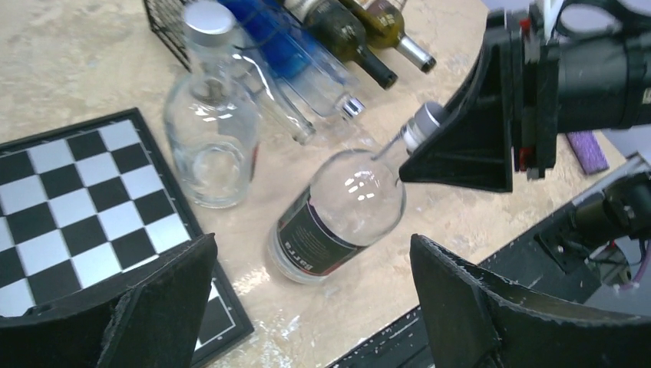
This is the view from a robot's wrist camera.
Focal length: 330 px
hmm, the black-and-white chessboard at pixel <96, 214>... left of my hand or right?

left

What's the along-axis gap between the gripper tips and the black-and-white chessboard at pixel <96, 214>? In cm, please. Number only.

13.3

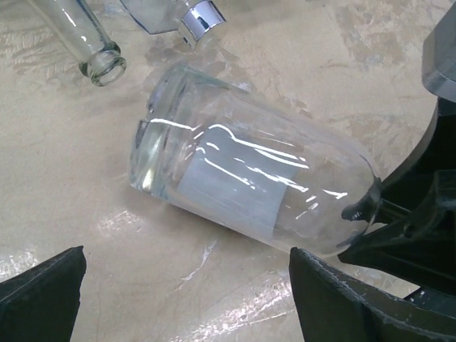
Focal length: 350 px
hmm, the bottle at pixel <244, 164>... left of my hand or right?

right

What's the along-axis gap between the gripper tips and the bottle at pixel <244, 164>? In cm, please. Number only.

8.7

